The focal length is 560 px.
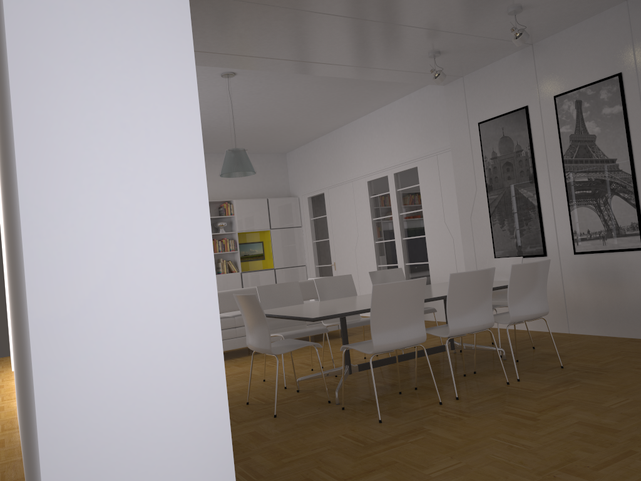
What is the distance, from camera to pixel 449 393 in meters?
4.30

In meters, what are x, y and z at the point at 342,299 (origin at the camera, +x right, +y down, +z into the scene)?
(0.21, 0.68, 5.32)

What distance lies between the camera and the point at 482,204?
7214 mm

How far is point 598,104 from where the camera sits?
5.74 metres

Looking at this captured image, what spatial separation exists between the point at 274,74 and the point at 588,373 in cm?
487

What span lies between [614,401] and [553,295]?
9.34 ft

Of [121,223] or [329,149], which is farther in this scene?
[329,149]

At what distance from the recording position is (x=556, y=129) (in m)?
6.20

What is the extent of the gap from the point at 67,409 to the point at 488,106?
22.1 ft

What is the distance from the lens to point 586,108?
5.86 meters

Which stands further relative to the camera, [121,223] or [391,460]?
[391,460]

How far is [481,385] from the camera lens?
4.42 m

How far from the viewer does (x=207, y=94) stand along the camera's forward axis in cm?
752

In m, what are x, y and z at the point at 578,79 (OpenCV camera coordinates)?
(2.76, -1.60, 5.93)

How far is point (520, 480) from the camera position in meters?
2.63

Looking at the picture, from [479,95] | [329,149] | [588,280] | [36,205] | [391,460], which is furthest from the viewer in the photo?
[329,149]

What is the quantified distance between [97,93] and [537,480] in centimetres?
253

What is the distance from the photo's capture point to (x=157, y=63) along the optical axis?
1306mm

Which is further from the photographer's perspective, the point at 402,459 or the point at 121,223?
the point at 402,459

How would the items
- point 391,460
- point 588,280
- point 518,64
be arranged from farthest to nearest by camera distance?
1. point 518,64
2. point 588,280
3. point 391,460

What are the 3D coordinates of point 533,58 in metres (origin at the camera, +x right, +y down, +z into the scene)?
(2.46, -1.96, 6.40)

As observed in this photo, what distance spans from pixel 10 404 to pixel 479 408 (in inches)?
183

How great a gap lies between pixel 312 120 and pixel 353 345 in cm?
613
